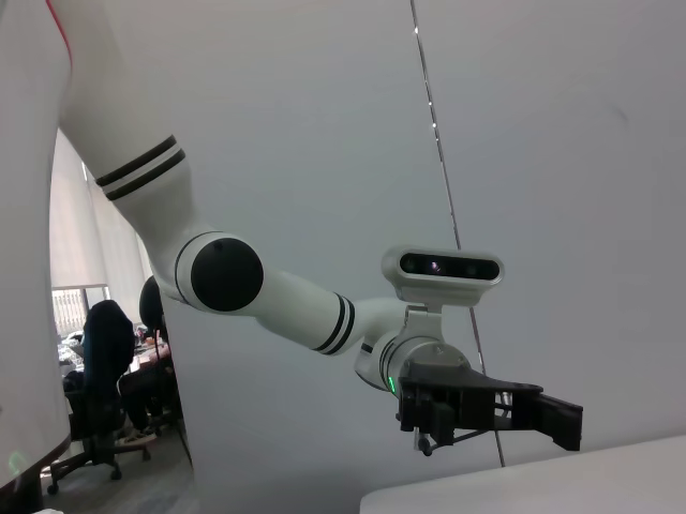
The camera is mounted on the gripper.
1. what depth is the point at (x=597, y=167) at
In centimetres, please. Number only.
85.2
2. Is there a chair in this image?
Yep.
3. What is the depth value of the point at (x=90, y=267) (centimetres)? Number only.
460.7
